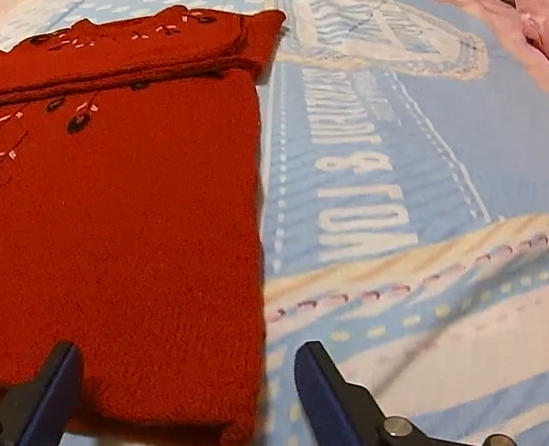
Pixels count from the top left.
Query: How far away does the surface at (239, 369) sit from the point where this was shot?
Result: 122 mm from the camera.
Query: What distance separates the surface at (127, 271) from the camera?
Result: Maybe 159 mm.
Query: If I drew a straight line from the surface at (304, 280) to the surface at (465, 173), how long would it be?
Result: 136 mm or so.
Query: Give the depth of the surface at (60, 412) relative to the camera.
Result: It's about 78 mm away.
